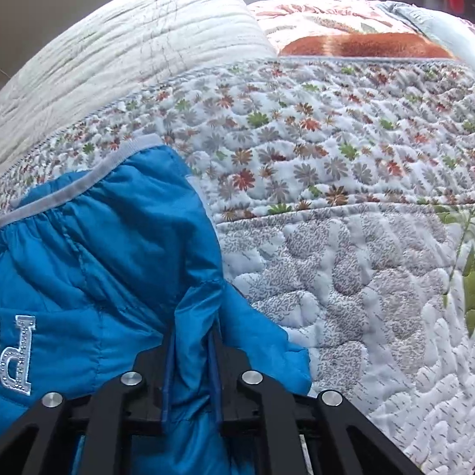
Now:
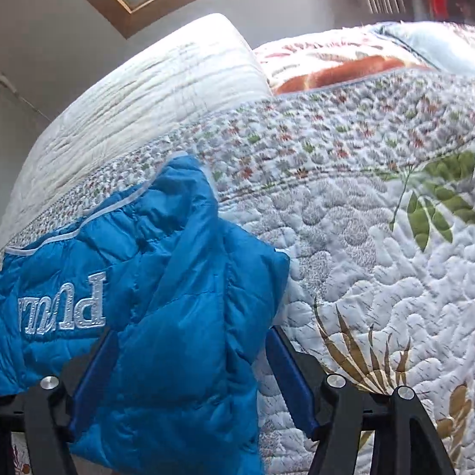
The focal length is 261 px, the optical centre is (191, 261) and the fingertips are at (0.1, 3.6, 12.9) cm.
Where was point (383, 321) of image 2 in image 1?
[409, 441]
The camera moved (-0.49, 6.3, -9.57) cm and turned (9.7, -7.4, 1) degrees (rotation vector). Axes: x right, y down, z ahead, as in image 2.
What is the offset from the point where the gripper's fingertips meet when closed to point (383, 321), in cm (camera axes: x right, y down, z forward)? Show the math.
Same point in image 1: (409, 441)
Lens distortion: too large to triangulate
Estimated depth ≈ 13.9 cm
Right of the camera ≈ 13.1 cm
Down from the camera ≈ 4.1 cm
From the fingertips = (right, down, depth) − fingertips = (13.1, 4.1, 13.9) − (0.1, 3.6, 12.9) = (13.0, 0.5, 1.0) cm
Between the fingers? no
